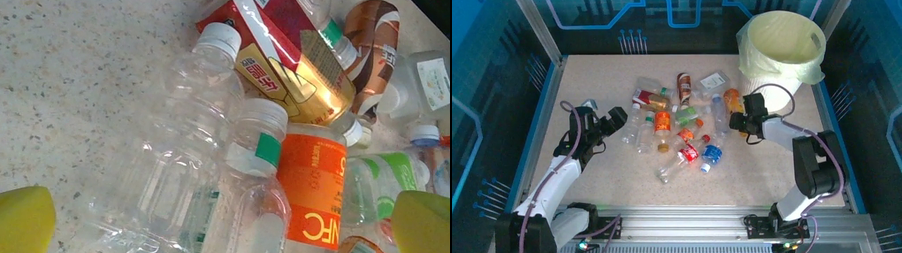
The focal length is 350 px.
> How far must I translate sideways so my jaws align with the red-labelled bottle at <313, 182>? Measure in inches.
2.6 to the right
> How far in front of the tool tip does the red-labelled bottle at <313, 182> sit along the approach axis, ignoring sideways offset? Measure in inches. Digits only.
4.9
